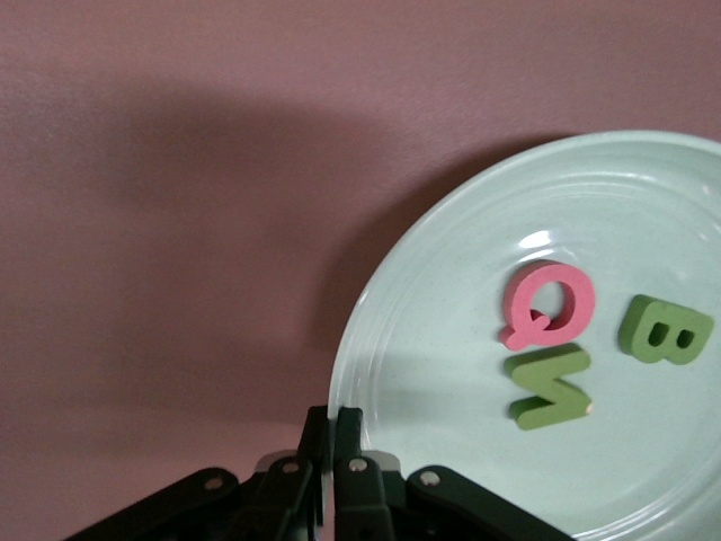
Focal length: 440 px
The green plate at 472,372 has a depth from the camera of 17.1 centimeters.
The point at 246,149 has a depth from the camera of 14.7 centimeters.
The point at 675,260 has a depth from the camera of 16.3 centimeters.
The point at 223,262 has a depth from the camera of 15.6 centimeters.
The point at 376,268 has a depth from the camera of 14.8 centimeters.
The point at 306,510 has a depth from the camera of 11.0 centimeters.
